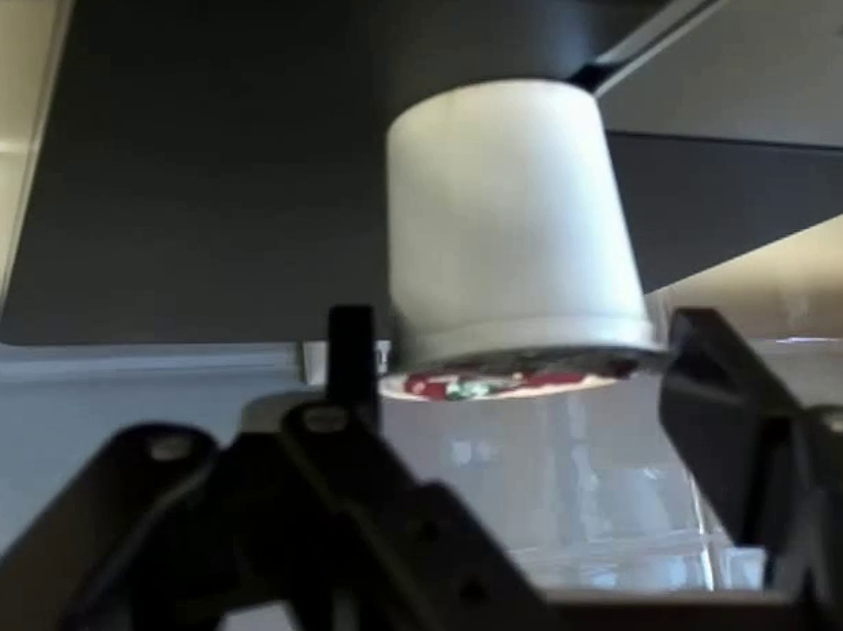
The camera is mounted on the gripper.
[INFO] true width of the pod: 3.7 centimetres.
[INFO] the pod depth value: 14.8 centimetres.
